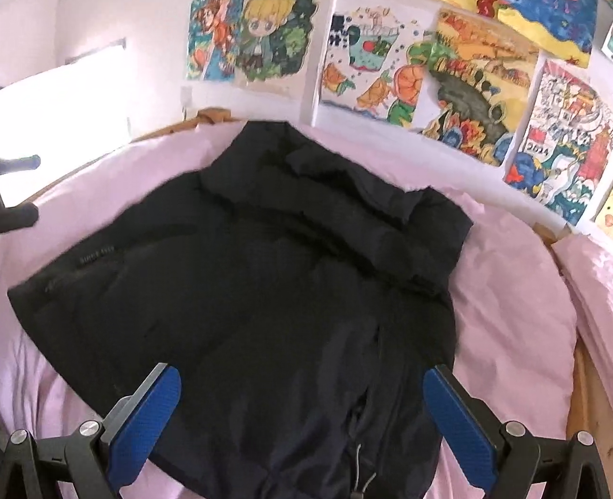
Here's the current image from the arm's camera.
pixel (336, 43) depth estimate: 62.9 centimetres
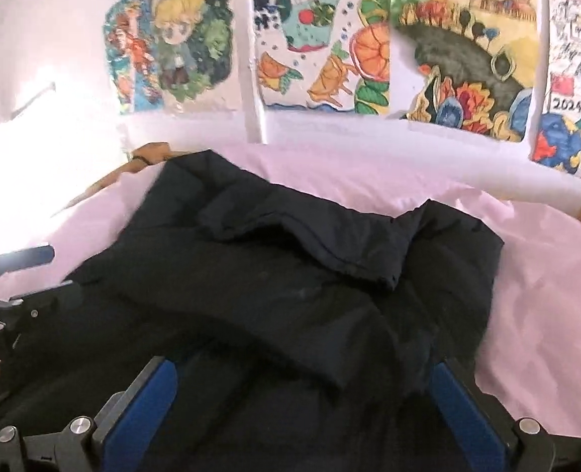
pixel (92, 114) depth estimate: 87.9 centimetres
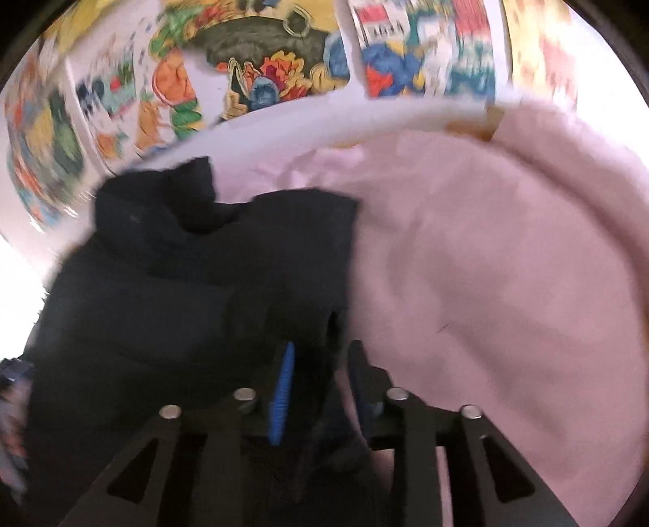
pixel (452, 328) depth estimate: 14.4 centimetres
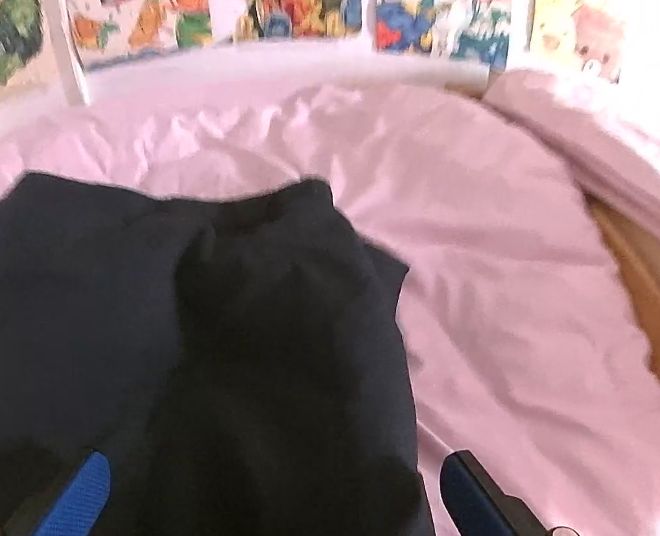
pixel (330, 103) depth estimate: 57.3 centimetres
